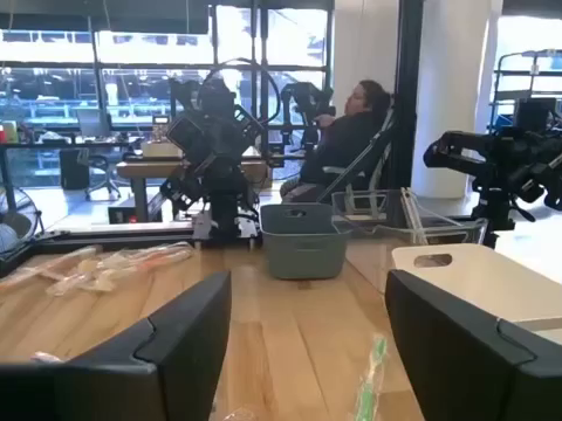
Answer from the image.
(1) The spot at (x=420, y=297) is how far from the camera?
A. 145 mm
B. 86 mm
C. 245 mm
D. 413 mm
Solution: B.
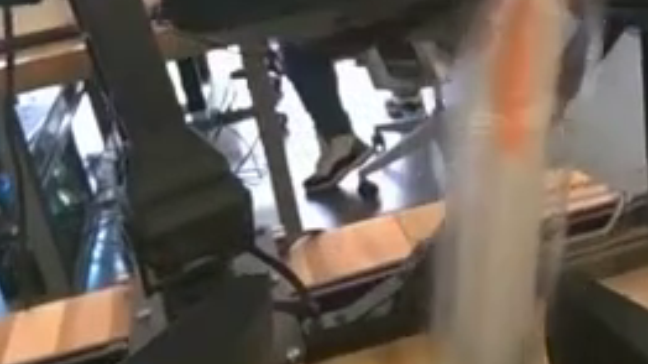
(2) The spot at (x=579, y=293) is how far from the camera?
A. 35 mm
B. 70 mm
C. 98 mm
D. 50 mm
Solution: C.
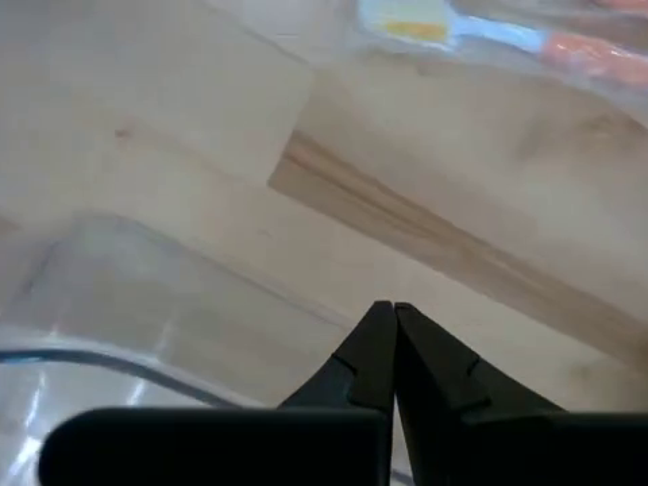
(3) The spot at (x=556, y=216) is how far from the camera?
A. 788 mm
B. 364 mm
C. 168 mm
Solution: C.
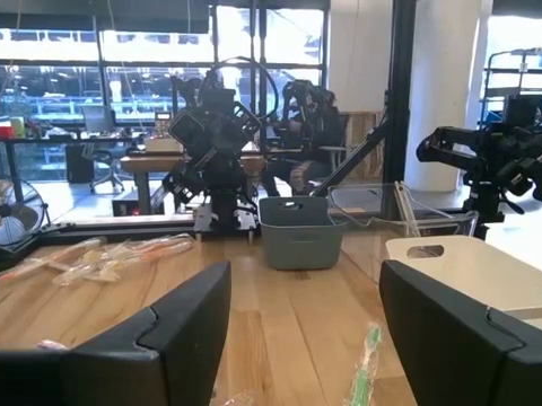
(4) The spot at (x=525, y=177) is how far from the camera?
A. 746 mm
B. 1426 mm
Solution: A.
